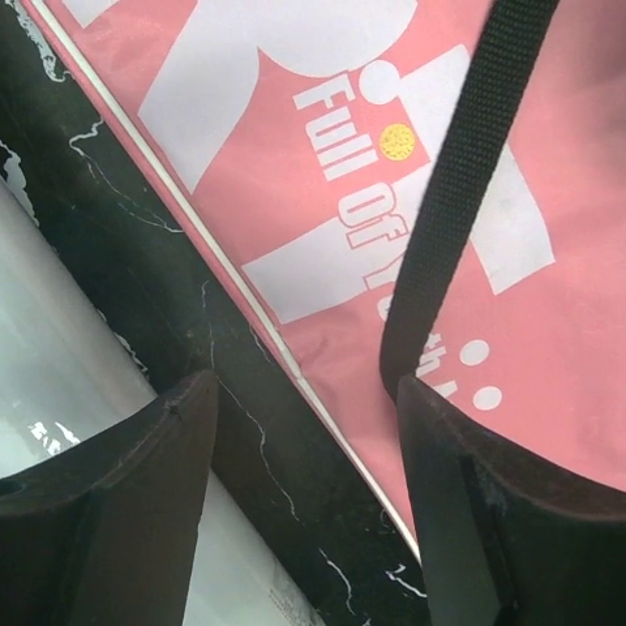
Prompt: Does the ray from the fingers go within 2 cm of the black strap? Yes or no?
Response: no

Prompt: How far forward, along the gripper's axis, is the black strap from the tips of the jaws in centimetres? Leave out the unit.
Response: 6.3

